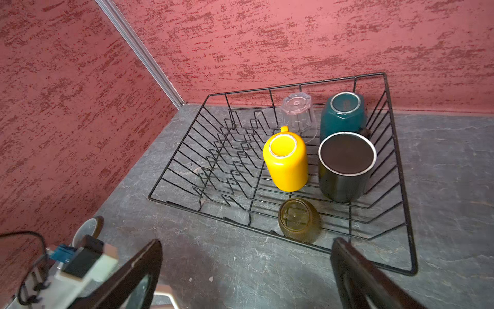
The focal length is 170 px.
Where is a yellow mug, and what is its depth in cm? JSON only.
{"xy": [283, 151], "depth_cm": 31.2}
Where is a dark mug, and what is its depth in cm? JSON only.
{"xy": [347, 151], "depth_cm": 27.4}
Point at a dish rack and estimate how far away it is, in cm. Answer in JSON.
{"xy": [215, 181], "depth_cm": 49.1}
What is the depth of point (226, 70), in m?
0.587
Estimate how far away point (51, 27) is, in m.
0.499
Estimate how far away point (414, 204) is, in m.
0.305
